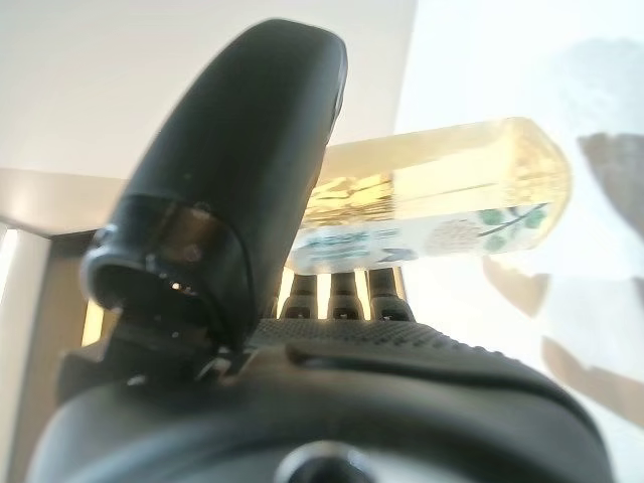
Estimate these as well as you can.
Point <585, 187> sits 4.4 in from the camera.
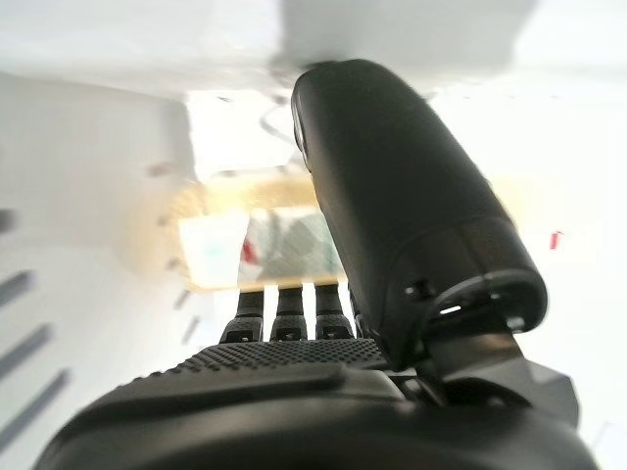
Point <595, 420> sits 9.8 in from the camera.
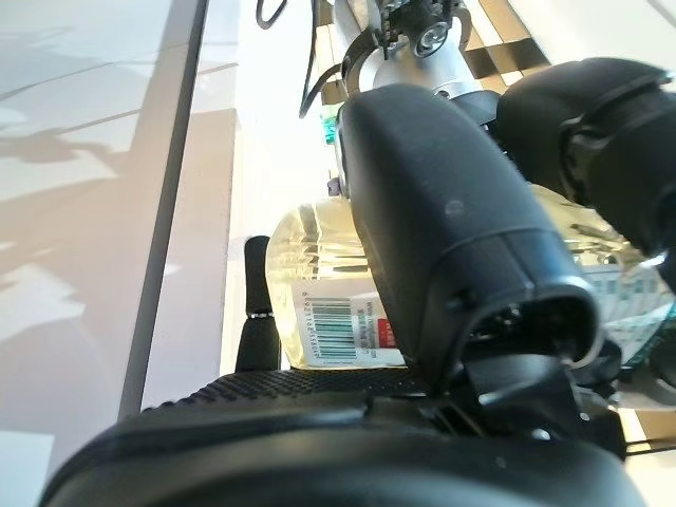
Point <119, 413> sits 7.8 in from the camera.
